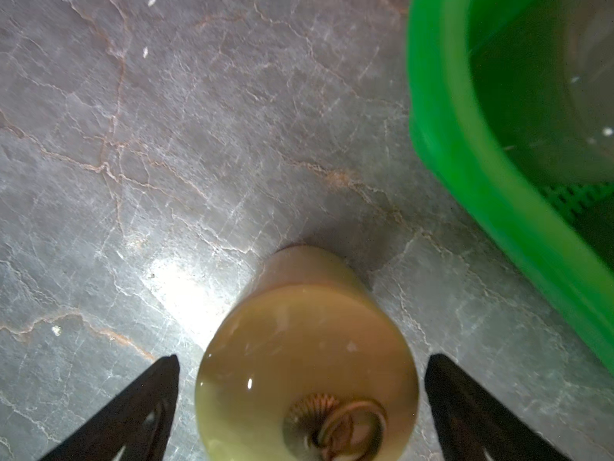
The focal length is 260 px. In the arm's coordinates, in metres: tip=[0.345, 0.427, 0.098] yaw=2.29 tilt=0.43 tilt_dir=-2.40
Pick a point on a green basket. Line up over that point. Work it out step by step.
Green basket: pixel (523, 216)
Going straight down, the gripper lands at: (299, 372)
Error right in the image ≈ 0.062 m
Error up in the image ≈ 0.053 m
Image right, in the arm's axes = (cos(yaw), sin(yaw)) = (cos(2.29), sin(2.29)) = (-0.659, 0.752)
Image up, in the arm's axes = (-sin(yaw), cos(yaw)) = (-0.752, -0.659)
Move = error right × image right + error up × image up = 0.062 × (-0.659, 0.752) + 0.053 × (-0.752, -0.659) = (-0.081, 0.012) m
Goal = tip + move = (0.345, 0.427) + (-0.081, 0.012) = (0.264, 0.439) m
Length of the move = √((-0.081)² + 0.012²) = 0.082 m
Already lined up (within 0.02 m)? 0.082 ≥ 0.02, so no
